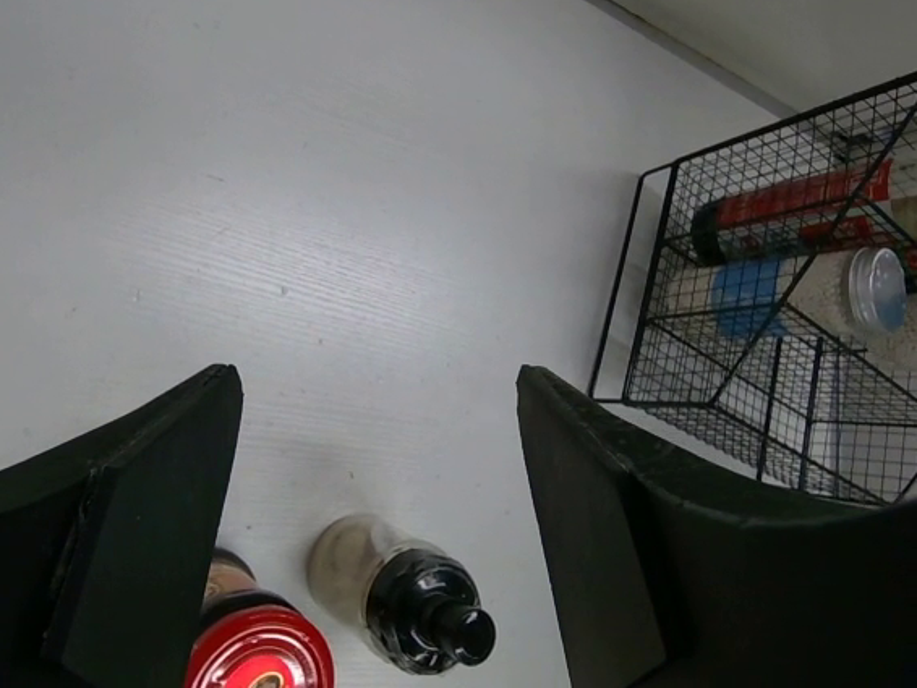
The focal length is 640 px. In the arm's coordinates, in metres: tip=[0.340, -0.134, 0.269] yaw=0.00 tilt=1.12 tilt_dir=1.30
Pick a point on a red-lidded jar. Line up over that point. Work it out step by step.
Red-lidded jar: at (258, 653)
Spot straight below the gripper: (182, 400)
Offset right in the picture ~ 0.010 m
Offset up in the picture ~ -0.100 m
Picture right, in the arm's axes = (cos(yaw), sin(yaw)) = (cos(0.00), sin(0.00)) = (1.000, 0.000)
Picture up, in the arm's axes = (-sin(yaw), cos(yaw)) = (0.000, 1.000)
Move = offset right * picture right + offset up * picture up = 0.010 * (1.000, 0.000) + (-0.100) * (0.000, 1.000) = (0.010, -0.100) m
New position = tip + move = (0.340, -0.134) + (0.010, -0.100) = (0.350, -0.234) m
Length of the move = sqrt(0.010**2 + (-0.100)**2) = 0.100 m
Lined up before the move (within 0.02 m)? 0.100 >= 0.02, so no
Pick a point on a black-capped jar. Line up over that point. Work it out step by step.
Black-capped jar: at (407, 598)
Spot straight below the gripper: (182, 400)
Offset right in the picture ~ 0.093 m
Offset up in the picture ~ -0.098 m
Picture right, in the arm's axes = (cos(yaw), sin(yaw)) = (cos(0.00), sin(0.00)) = (1.000, 0.000)
Picture up, in the arm's axes = (-sin(yaw), cos(yaw)) = (0.000, 1.000)
Move = offset right * picture right + offset up * picture up = 0.093 * (1.000, 0.000) + (-0.098) * (0.000, 1.000) = (0.093, -0.098) m
New position = tip + move = (0.340, -0.134) + (0.093, -0.098) = (0.433, -0.232) m
Length of the move = sqrt(0.093**2 + (-0.098)**2) = 0.135 m
Lined up before the move (within 0.02 m)? 0.135 >= 0.02, so no
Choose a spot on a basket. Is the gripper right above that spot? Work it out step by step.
Basket: at (658, 318)
Spot straight below the gripper: (182, 400)
Offset right in the picture ~ 0.361 m
Offset up in the picture ~ 0.067 m
Picture right, in the arm's axes = (cos(yaw), sin(yaw)) = (cos(0.00), sin(0.00)) = (1.000, 0.000)
Picture up, in the arm's axes = (-sin(yaw), cos(yaw)) = (0.000, 1.000)
Move = offset right * picture right + offset up * picture up = 0.361 * (1.000, 0.000) + 0.067 * (0.000, 1.000) = (0.361, 0.067) m
New position = tip + move = (0.340, -0.134) + (0.361, 0.067) = (0.701, -0.067) m
Length of the move = sqrt(0.361**2 + 0.067**2) = 0.367 m
Lined up (within 0.02 m)? 0.367 >= 0.02, so no
